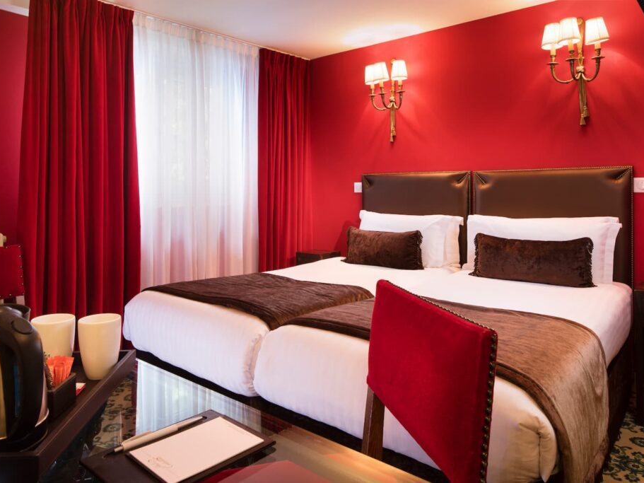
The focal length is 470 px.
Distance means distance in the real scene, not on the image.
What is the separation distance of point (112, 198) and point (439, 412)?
3278 mm

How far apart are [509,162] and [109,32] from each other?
3176mm

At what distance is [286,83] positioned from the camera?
15.7 feet

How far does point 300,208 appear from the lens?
5.03 m

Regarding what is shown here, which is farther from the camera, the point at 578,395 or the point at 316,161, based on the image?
the point at 316,161

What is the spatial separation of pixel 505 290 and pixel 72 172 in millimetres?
2939

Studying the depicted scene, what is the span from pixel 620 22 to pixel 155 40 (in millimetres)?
3397

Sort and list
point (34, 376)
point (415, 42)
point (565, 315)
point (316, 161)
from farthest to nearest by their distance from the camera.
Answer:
point (316, 161) → point (415, 42) → point (565, 315) → point (34, 376)

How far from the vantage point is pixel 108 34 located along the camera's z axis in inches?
137

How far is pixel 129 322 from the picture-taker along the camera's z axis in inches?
110

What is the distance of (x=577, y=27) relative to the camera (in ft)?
10.1

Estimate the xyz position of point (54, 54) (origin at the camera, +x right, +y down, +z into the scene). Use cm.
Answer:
(-182, -127, 318)

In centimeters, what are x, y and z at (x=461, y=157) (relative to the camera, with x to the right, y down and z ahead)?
(116, -70, 395)

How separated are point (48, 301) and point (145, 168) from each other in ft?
4.13

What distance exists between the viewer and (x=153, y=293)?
2.80 m

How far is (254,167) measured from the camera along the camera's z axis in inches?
183

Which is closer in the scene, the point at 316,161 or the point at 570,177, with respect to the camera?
the point at 570,177

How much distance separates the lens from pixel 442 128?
13.3 ft

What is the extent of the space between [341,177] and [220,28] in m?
1.77

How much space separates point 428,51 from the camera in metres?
4.08

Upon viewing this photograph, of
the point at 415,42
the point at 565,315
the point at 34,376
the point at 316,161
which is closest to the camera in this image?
the point at 34,376

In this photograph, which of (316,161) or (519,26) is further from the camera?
(316,161)

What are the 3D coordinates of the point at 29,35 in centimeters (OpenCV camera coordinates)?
(-192, -135, 307)
